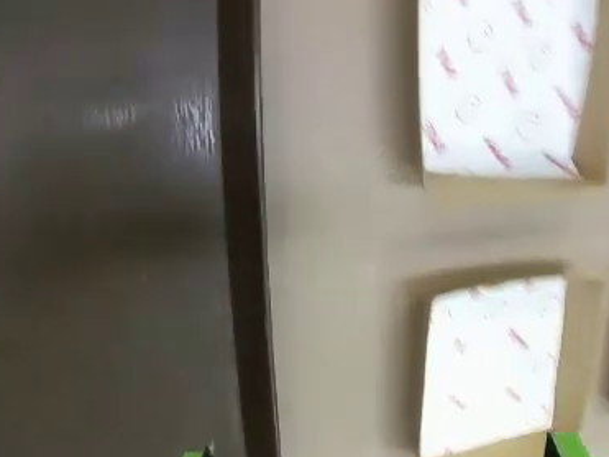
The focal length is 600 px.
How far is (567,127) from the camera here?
35.7 cm

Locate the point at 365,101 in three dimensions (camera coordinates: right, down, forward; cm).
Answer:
(3.3, -7.1, 32.5)

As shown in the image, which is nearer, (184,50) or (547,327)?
(184,50)

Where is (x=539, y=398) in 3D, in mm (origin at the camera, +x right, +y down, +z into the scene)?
(174, 126, 407)

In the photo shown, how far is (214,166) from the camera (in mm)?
310

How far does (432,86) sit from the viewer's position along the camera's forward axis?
1.083 feet

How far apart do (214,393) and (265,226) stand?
0.114 m

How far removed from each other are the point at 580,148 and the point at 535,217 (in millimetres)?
55

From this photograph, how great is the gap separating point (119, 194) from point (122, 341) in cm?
8.2

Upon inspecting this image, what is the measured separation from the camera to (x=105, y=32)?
28.3cm

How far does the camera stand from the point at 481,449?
0.403 meters

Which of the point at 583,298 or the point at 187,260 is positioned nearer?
the point at 187,260

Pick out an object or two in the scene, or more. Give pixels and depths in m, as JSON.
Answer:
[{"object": "boxes", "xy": [512, 55], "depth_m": 0.337}]

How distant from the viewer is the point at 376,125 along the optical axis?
0.330 meters

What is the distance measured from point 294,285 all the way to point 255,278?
32 millimetres

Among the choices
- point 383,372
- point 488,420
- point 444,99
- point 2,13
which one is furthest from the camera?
point 488,420

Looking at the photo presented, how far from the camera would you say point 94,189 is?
30.0 cm

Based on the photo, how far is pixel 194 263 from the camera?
1.052ft
